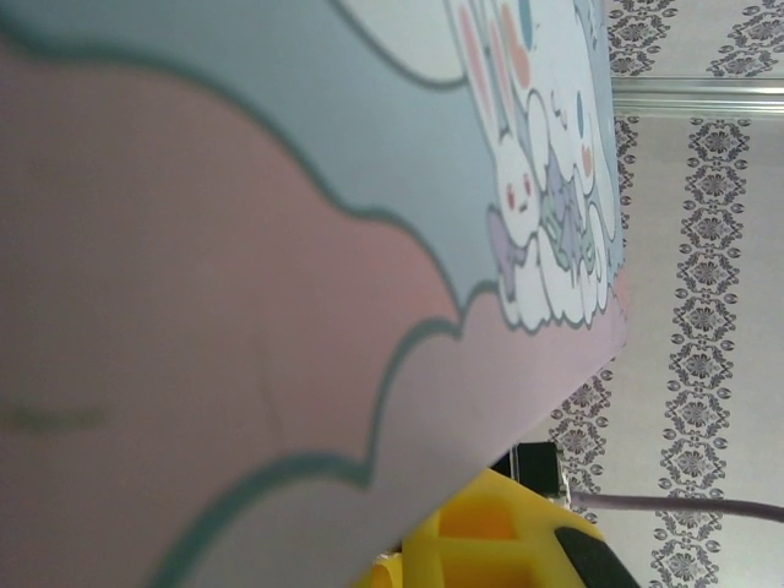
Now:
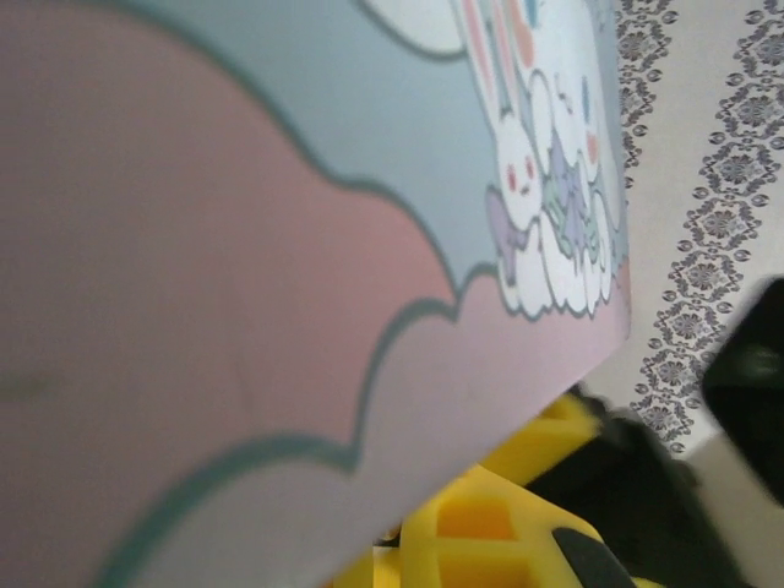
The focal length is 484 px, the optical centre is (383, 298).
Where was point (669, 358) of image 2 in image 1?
hidden
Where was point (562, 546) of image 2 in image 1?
on the gripper
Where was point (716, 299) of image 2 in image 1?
[588, 462]
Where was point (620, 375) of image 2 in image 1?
hidden
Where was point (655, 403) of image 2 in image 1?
hidden
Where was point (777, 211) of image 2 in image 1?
[620, 383]
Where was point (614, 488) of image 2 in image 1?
out of view
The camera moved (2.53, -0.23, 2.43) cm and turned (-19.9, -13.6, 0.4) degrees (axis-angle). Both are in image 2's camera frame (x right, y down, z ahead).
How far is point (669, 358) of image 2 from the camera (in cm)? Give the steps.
Match in image 1: hidden, so can't triangulate
Depth by eye ~ 56.7 cm
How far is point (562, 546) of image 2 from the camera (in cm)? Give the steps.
Match in image 1: it moves with the camera, so can't triangulate
Depth by eye ~ 5.9 cm
